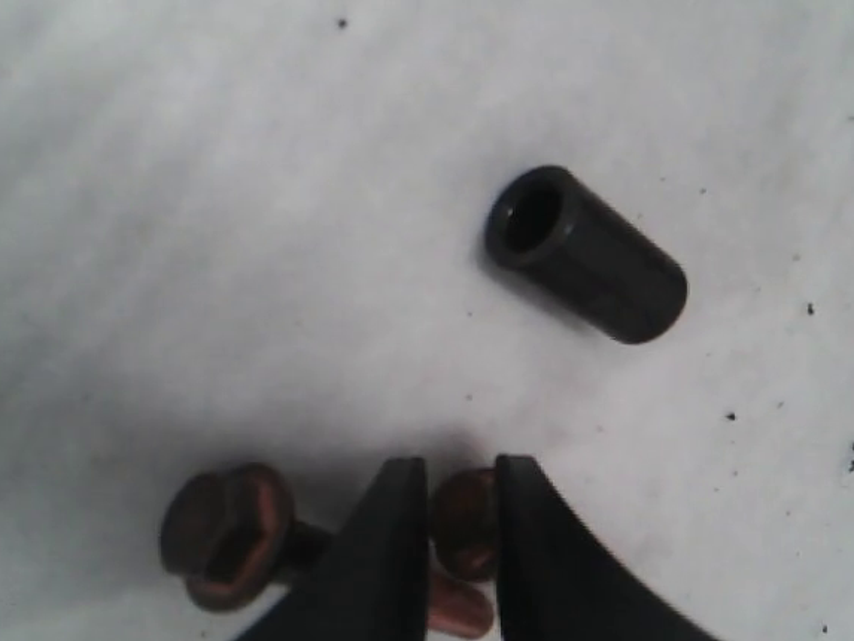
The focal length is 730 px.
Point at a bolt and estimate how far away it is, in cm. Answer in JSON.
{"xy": [464, 529], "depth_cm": 12.6}
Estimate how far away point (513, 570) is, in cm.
9.5
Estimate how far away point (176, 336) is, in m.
0.10
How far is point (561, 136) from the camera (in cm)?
11.8
